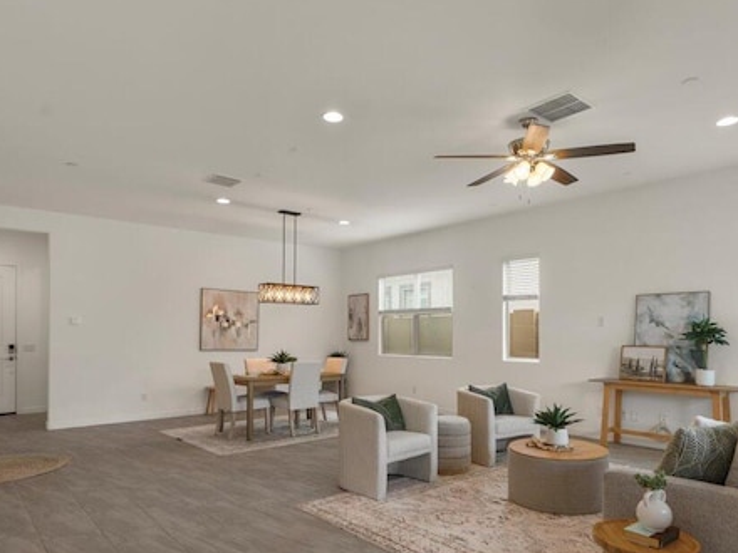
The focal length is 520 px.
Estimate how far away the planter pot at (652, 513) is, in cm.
212.5
